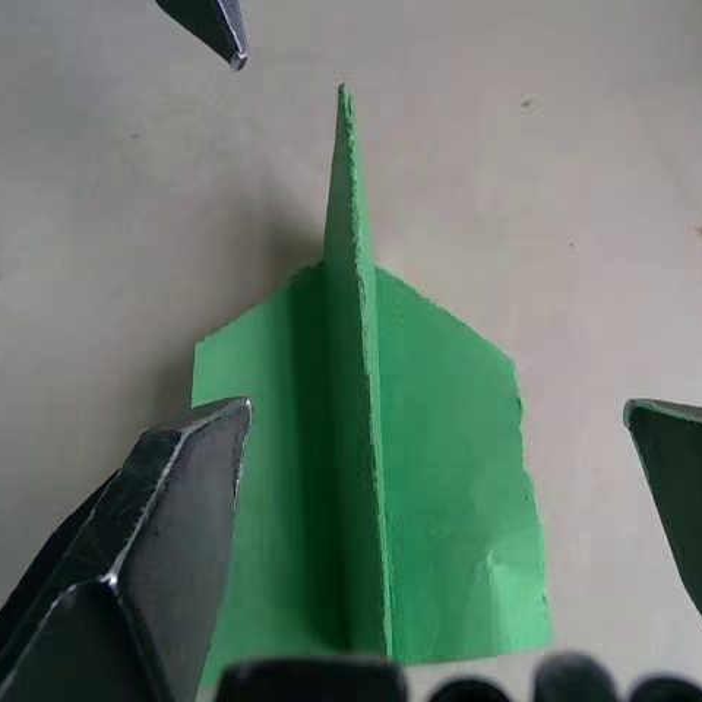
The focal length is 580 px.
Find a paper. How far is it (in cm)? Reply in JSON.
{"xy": [411, 547], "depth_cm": 13.5}
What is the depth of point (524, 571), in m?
0.14
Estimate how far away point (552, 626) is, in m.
0.14
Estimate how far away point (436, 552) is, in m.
0.14
